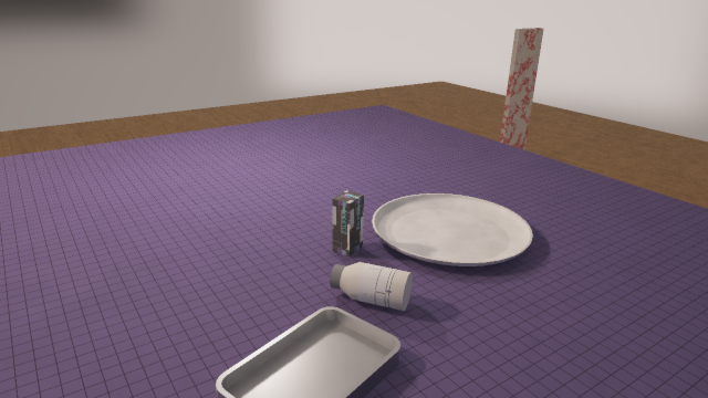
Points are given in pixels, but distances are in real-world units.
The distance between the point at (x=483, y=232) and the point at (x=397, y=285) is 10.6 inches.
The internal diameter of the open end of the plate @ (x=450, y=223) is 9.5 inches.
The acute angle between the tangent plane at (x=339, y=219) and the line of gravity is 0 deg.
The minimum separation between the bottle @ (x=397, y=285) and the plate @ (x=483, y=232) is 2.9 inches.
